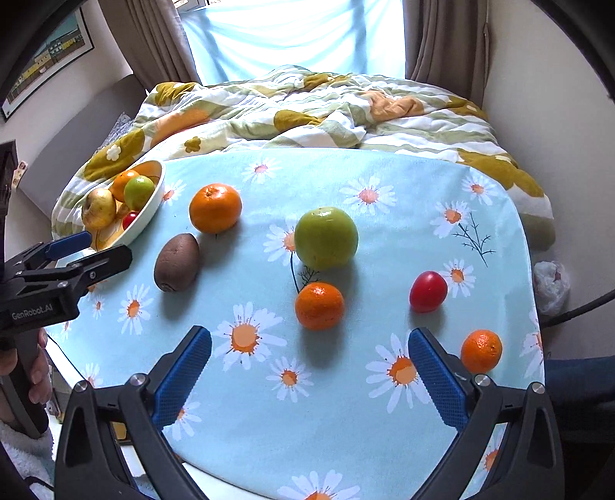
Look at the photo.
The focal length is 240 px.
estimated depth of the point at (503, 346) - 147 millimeters.
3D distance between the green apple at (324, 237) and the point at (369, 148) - 516 millimeters.
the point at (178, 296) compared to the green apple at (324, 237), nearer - The green apple at (324, 237).
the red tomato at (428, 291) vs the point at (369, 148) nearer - The red tomato at (428, 291).
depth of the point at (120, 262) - 127 millimeters.
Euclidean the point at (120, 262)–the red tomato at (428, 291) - 229 millimeters.
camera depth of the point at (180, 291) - 223 millimeters.
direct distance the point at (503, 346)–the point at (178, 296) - 321 millimeters.
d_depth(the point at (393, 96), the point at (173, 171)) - 396 millimeters.
